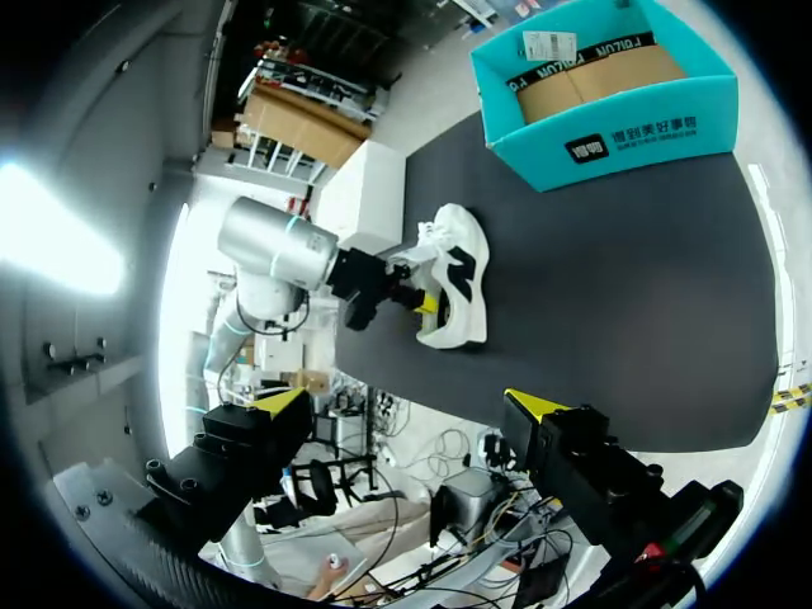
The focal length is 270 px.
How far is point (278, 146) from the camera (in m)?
3.805
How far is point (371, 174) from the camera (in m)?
0.676
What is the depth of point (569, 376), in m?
0.336
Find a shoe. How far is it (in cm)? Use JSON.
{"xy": [452, 254], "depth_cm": 47.1}
